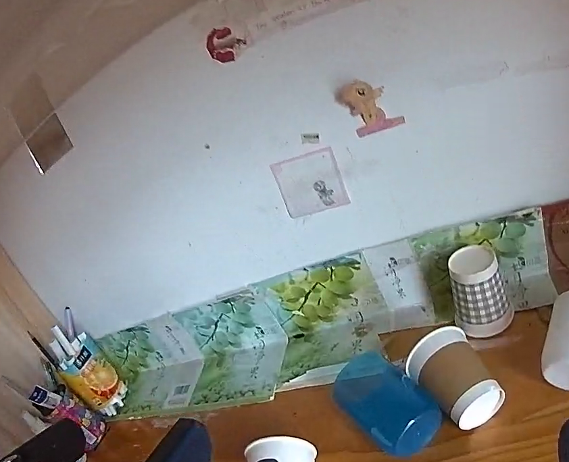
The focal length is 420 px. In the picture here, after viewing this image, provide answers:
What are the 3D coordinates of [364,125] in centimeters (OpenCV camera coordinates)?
(7.7, -10.9, 41.2)

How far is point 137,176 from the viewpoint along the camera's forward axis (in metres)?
0.501

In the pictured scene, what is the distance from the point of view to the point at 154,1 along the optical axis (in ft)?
1.267

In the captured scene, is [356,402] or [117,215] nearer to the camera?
[356,402]

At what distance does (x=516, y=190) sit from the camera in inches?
15.80

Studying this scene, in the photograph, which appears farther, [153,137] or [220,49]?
[153,137]

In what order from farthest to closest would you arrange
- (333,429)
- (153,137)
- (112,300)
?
(112,300)
(153,137)
(333,429)

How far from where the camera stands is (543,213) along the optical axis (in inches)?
15.77

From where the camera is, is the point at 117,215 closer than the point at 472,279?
No

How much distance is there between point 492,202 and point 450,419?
0.237m

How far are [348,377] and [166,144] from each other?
0.328 meters

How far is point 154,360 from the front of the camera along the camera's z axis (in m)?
0.679

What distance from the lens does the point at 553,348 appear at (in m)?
0.306

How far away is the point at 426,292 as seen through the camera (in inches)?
19.47

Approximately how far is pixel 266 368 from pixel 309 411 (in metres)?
0.115

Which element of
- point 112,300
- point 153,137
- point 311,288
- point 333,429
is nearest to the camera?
point 333,429

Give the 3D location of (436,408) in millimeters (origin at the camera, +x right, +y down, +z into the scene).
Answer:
(132, 157, 328)

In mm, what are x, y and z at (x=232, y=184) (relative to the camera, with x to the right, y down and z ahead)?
(-61, -54, 479)

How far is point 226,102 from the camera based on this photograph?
16.94 inches

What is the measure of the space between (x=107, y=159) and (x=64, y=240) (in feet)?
0.570

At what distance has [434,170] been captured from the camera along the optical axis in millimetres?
417

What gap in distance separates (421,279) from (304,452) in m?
0.253

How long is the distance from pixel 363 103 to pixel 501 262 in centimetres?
24.8
